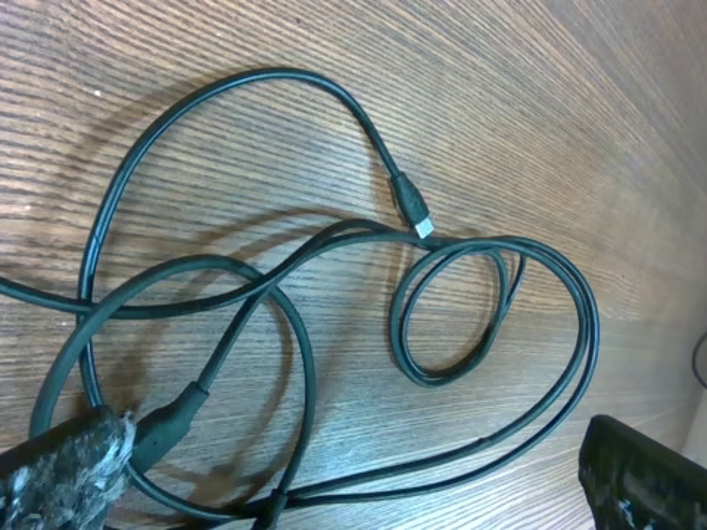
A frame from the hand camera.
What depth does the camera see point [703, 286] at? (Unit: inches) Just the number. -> 22.3
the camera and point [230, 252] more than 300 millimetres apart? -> no
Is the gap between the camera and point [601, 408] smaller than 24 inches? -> yes
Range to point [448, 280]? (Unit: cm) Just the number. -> 23.4
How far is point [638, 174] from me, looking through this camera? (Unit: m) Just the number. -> 0.355
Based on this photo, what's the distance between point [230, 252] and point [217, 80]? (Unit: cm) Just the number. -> 5.2
